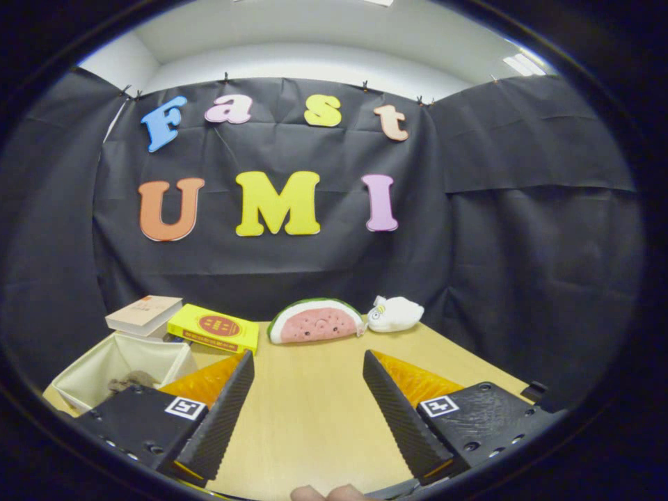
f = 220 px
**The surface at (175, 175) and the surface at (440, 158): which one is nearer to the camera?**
the surface at (175, 175)

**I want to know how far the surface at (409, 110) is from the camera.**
around 106.6 cm

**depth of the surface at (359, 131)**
around 97.7 cm

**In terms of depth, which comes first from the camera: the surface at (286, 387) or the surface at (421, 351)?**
the surface at (286, 387)

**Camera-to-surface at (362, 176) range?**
around 97.8 cm

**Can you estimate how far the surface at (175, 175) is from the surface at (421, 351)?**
around 124.2 cm

